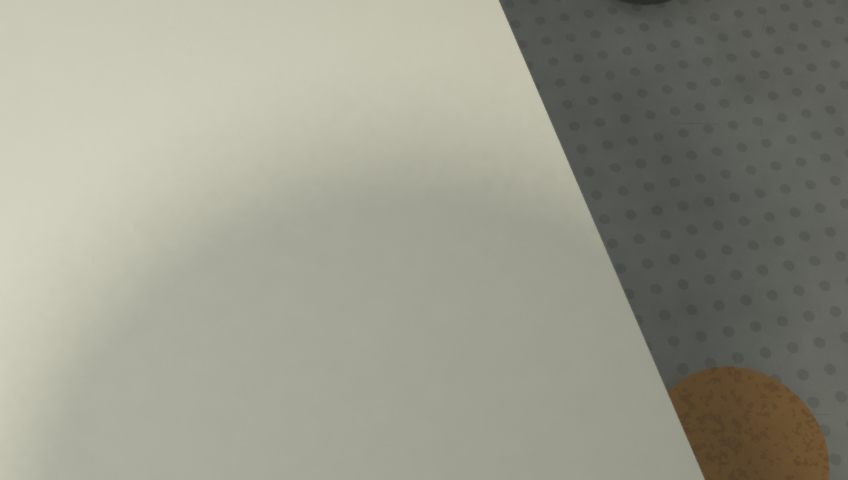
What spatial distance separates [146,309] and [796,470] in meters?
0.51

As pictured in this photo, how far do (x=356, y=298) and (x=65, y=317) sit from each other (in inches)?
1.86

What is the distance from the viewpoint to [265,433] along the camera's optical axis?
0.18 metres

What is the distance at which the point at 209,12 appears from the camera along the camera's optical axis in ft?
0.71

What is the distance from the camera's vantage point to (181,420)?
0.590ft

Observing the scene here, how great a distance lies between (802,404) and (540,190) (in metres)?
0.48

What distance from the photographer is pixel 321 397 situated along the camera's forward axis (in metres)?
0.18

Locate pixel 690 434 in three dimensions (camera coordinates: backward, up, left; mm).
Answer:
(-622, -105, -144)

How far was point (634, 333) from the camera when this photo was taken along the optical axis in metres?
0.19

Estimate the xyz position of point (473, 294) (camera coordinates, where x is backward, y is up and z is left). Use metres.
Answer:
(-0.193, -0.009, -0.008)

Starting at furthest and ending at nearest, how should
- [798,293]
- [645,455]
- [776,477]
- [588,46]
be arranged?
[588,46], [798,293], [776,477], [645,455]

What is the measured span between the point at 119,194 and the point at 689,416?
1.588 ft

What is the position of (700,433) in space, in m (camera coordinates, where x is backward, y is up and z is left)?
(-0.623, -0.105, -0.150)

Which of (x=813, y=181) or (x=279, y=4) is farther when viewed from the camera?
(x=813, y=181)

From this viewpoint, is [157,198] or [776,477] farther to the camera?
[776,477]

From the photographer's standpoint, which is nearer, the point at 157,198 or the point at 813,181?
the point at 157,198

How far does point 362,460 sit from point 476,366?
0.079ft

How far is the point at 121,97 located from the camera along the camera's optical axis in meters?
0.21

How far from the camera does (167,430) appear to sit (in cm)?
17.9

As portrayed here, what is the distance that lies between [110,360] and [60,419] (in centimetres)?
1.2

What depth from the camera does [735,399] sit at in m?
0.63

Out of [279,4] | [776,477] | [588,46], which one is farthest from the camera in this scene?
[588,46]

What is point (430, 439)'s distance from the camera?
0.18 m
